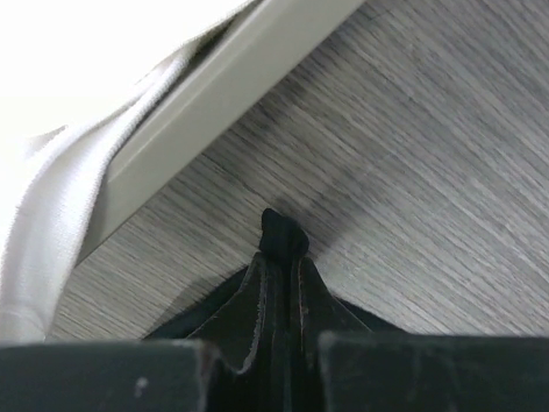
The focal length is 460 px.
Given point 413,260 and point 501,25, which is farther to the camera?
point 413,260

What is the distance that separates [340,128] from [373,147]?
12 millimetres

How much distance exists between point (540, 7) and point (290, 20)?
0.286 feet

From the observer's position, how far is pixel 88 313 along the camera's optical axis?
169 millimetres

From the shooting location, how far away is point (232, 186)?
143 millimetres

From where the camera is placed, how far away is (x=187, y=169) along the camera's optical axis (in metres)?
0.14

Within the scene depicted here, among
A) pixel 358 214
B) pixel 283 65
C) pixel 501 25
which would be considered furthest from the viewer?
pixel 358 214

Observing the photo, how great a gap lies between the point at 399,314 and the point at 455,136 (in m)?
0.07

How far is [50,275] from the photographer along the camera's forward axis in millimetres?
77

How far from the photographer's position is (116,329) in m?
0.17

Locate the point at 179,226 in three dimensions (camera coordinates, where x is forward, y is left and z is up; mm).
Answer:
(150, 31, -7)

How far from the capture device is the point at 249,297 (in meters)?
0.10

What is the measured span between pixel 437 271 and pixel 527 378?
0.406 feet

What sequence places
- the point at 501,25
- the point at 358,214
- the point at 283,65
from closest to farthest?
the point at 283,65, the point at 501,25, the point at 358,214

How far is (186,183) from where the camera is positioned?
14.4 cm

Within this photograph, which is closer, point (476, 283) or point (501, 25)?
point (501, 25)

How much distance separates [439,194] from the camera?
13.9 cm

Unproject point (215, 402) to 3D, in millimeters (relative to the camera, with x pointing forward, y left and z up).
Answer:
(40, 5, -17)

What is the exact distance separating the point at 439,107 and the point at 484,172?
2.5cm

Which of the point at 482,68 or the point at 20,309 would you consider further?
the point at 482,68

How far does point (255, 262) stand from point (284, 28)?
0.270 feet

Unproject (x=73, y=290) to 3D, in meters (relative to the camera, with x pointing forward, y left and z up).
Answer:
(0.165, 0.071, -0.030)

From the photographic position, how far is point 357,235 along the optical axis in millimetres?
147
